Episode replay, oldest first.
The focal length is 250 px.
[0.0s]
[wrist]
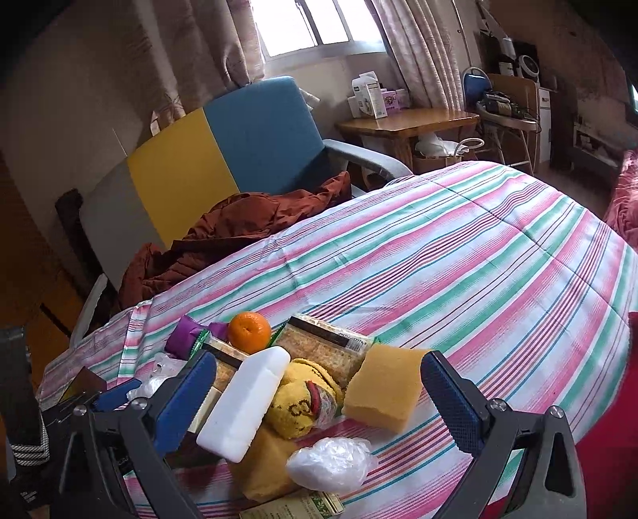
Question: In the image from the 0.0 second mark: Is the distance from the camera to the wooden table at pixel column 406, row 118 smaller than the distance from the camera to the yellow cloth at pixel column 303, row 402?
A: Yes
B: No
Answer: B

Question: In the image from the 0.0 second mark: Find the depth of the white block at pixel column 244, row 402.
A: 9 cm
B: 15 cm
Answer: B

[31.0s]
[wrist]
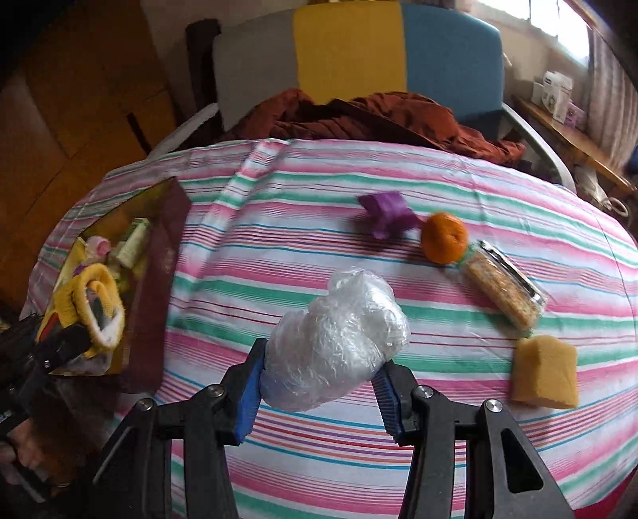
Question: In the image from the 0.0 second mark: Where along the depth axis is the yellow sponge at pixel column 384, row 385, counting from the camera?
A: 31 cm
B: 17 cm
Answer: B

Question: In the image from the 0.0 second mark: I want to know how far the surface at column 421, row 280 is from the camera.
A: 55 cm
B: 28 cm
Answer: B

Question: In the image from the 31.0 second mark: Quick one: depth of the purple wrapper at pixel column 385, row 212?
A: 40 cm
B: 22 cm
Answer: B

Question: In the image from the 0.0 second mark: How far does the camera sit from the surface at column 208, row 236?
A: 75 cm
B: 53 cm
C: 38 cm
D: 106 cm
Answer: B

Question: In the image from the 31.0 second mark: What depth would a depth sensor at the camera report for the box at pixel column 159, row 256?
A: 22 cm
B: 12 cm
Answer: A

